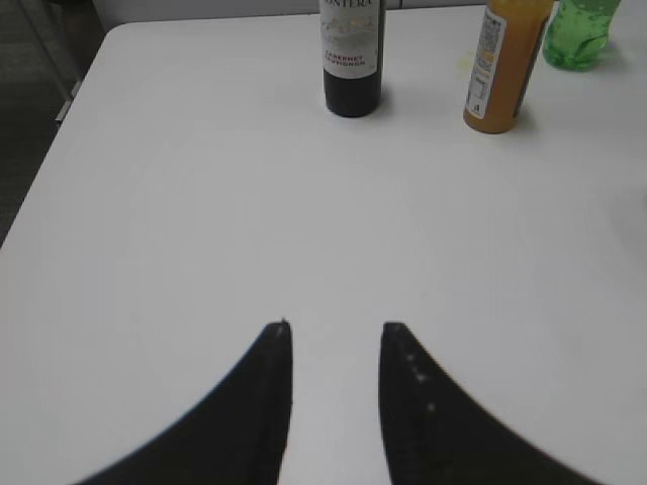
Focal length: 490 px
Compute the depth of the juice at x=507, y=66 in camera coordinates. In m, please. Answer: Maybe 0.437 m.
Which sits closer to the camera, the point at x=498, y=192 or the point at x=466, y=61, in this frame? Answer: The point at x=498, y=192.
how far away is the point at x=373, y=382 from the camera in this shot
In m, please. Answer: It's roughly 0.344 m from the lens.
